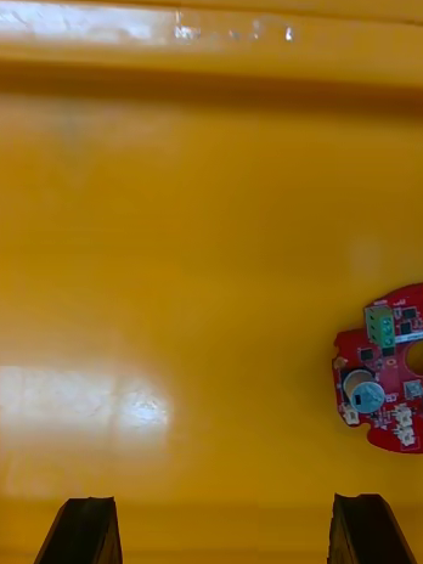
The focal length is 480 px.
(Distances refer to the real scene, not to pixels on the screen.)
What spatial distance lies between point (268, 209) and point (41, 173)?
3.81 inches

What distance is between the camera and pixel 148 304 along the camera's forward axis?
22.6 cm

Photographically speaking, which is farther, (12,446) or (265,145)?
(12,446)

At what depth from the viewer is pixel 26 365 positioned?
23.9 cm

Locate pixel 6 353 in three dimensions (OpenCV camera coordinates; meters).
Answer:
(-0.100, 0.035, 0.236)

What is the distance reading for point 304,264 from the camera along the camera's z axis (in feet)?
0.718

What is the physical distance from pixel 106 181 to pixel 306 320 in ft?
0.368

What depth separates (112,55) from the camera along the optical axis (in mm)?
129

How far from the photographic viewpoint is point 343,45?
0.413ft

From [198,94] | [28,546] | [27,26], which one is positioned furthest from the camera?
[28,546]

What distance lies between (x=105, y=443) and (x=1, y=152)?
6.08 inches

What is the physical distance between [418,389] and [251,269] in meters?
0.103

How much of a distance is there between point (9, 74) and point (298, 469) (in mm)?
238

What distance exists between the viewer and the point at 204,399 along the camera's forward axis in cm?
24.7

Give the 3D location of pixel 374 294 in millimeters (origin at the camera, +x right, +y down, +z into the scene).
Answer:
(78, 6, 225)

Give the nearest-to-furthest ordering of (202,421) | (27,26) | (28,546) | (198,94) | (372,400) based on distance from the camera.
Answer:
(27,26), (198,94), (372,400), (202,421), (28,546)

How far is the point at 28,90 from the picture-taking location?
7.43 inches

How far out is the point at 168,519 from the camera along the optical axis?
0.921ft

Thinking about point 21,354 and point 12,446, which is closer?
point 21,354

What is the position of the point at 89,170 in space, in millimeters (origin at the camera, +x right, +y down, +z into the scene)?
(-51, -46, 202)

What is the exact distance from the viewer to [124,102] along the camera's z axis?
19.1 centimetres

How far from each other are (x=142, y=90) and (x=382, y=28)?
0.318 ft

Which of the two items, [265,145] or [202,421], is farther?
[202,421]
